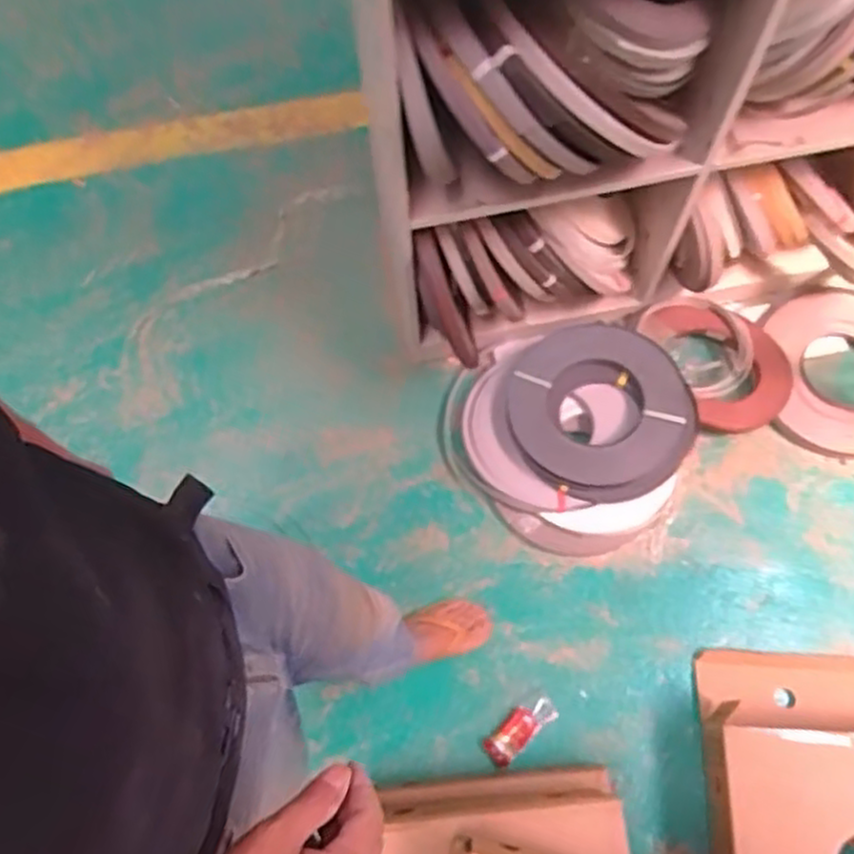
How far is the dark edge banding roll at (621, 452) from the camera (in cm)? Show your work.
Opposite edges: (505, 413), (697, 413)
Actual span ~ 40.7 cm
Span in pixels = 697 - 505 = 192 px
Focal length ~ 750 px
Distance from the camera = focal length * actual span / span in pixels = 750 * 40.7 / 192 = 159.0 cm
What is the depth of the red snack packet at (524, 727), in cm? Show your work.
Opposite edges: (489, 758), (548, 699)
Actual span ~ 16.0 cm
Span in pixels = sqrt((548 - 489)**2 + (758 - 699)**2) = 83 px
Distance from the camera = focal length * actual span / span in pixels = 750 * 16.0 / 83 = 144.6 cm
